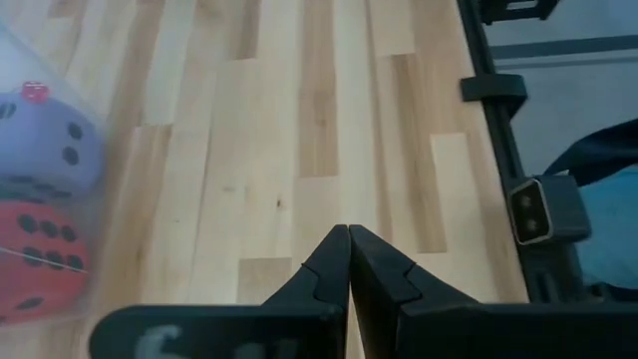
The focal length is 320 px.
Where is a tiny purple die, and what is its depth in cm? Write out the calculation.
Position in the image: (52, 149)
Edge pixels: (52, 98), (52, 199)
Size in pixels = 199 - 98 = 101 px
Real size ≈ 9.0 cm
Depth = focal length * real size / size in pixels = 320 * 9.0 / 101 = 28.5 cm
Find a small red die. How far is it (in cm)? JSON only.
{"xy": [36, 93], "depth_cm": 26.6}
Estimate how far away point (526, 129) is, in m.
1.18
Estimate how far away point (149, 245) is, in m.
0.30
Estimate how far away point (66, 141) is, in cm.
28.9
